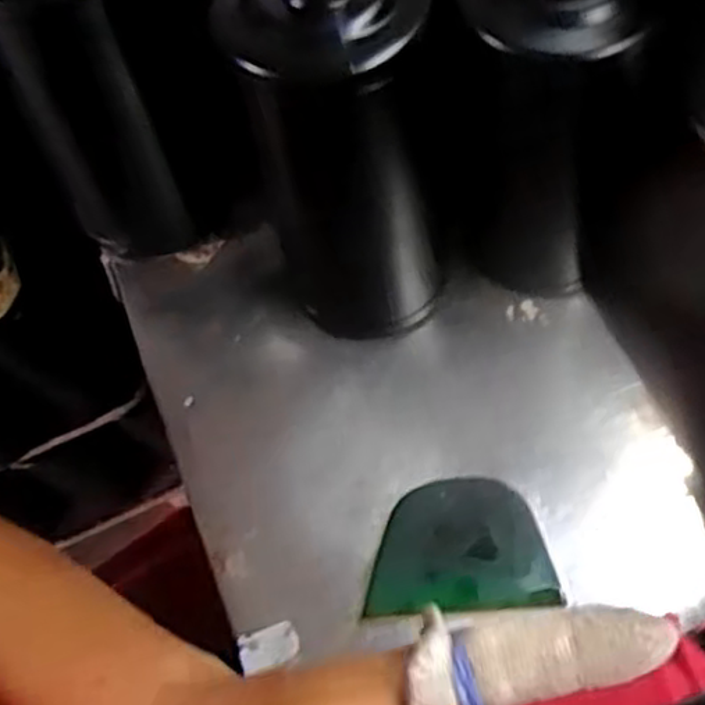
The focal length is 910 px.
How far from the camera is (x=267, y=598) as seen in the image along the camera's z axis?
40.0 cm

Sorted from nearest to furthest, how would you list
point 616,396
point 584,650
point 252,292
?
point 584,650
point 616,396
point 252,292

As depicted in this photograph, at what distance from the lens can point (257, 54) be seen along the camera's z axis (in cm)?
31.5

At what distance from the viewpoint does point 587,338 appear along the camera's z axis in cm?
43.6

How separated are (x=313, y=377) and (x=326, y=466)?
0.154 feet

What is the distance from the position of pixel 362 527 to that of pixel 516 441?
0.262 feet

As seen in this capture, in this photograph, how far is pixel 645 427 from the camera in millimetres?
409

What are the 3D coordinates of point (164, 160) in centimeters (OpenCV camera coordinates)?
(-8.9, -9.3, 45.1)

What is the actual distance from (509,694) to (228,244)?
12.13 inches

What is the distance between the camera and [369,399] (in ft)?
1.424

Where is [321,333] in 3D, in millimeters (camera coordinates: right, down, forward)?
(-14, -10, 454)

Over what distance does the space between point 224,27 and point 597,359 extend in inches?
8.99

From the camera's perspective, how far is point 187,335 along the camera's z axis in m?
0.463

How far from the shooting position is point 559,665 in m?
0.226

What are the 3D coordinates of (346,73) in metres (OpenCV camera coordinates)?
(-0.001, -0.095, 0.307)

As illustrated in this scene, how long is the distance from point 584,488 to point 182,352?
0.204 meters

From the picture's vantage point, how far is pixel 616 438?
409 millimetres

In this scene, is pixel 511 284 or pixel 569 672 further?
pixel 511 284

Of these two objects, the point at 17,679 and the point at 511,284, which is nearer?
the point at 17,679

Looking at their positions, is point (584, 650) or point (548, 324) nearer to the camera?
point (584, 650)

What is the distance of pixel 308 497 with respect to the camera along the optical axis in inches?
16.27

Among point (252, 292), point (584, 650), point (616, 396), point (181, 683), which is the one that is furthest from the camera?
point (252, 292)

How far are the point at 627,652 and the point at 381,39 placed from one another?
0.209 m
